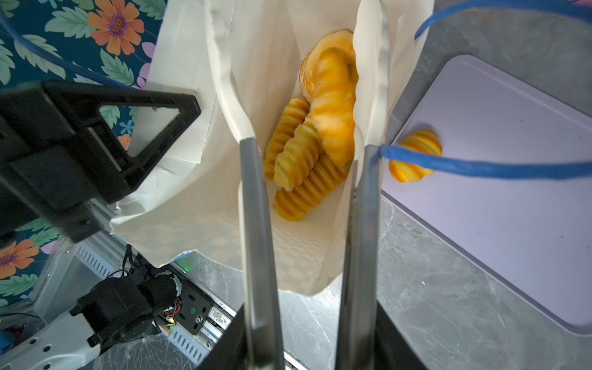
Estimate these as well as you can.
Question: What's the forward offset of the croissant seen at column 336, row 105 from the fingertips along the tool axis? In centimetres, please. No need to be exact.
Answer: 20 centimetres.

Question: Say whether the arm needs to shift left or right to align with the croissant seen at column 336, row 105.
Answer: Right.

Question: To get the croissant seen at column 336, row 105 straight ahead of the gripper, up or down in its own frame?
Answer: Up.

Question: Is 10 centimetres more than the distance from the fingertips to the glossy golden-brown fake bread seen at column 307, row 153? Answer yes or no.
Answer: No.

